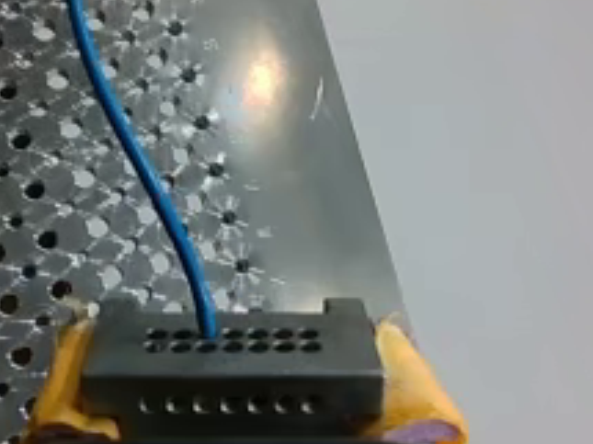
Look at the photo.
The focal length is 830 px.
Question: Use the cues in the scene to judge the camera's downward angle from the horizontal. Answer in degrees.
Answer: 70

